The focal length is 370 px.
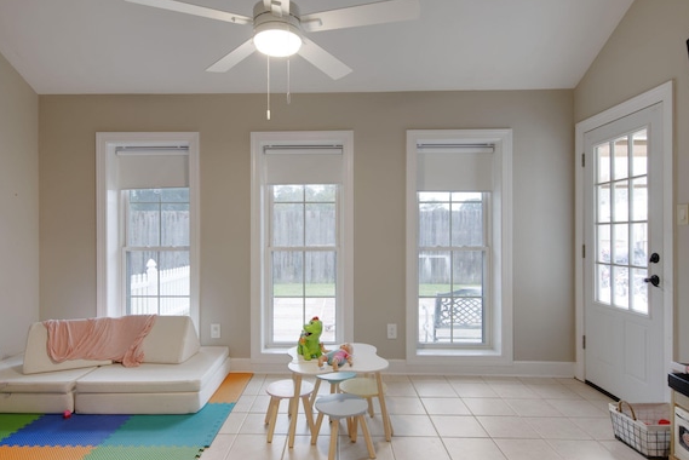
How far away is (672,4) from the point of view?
2348 millimetres

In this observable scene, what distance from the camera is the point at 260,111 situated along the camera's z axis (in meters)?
3.29

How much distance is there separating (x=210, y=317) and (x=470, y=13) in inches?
124

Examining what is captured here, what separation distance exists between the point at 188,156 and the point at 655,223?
11.7 feet

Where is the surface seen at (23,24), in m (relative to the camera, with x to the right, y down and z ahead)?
(-2.33, -1.49, 2.61)

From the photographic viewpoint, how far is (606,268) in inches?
116

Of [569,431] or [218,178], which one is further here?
[218,178]

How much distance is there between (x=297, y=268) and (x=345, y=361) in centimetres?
140

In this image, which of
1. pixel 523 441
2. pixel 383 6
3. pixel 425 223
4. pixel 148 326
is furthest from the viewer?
pixel 425 223

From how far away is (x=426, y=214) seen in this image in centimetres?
349

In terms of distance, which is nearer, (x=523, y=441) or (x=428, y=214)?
(x=523, y=441)

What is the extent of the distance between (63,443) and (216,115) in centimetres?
261

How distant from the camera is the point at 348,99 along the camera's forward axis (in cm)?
330

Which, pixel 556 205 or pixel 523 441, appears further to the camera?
pixel 556 205

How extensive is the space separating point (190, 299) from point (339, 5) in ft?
8.61

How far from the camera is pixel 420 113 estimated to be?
130 inches

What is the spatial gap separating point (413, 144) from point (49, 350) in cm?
326

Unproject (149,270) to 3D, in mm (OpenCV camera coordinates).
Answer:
(-1851, 385, 3433)

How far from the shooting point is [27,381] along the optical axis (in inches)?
94.7

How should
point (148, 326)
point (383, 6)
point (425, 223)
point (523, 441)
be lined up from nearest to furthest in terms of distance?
point (383, 6), point (523, 441), point (148, 326), point (425, 223)

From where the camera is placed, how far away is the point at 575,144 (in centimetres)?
324

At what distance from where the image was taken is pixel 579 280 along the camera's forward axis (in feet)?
10.5

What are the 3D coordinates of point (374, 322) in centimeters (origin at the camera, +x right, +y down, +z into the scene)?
(26, 82, 327)
